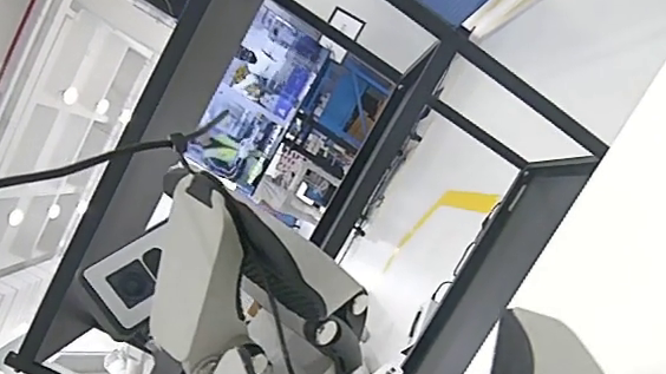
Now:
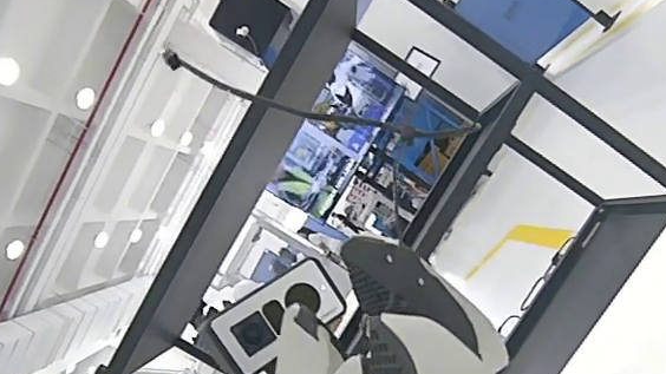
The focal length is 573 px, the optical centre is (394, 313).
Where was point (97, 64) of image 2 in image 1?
out of view
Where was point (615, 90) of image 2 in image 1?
[538, 52]
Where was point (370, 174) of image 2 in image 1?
[298, 140]
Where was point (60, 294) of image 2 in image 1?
out of view
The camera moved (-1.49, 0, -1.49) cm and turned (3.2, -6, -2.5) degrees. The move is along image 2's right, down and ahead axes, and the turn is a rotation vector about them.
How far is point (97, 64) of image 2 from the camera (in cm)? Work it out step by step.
Same point in image 1: out of view, so can't triangulate
Depth by eye ≈ 446.4 cm
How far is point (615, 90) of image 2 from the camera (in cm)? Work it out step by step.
Same point in image 1: (538, 52)
Lens distortion: too large to triangulate
Depth by eye ≈ 306.2 cm
